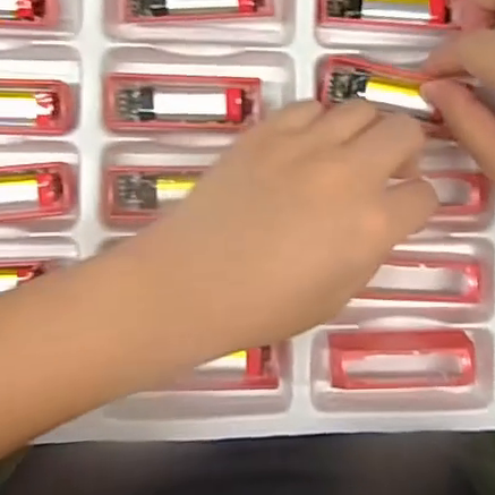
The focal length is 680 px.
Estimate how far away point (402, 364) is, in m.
0.363
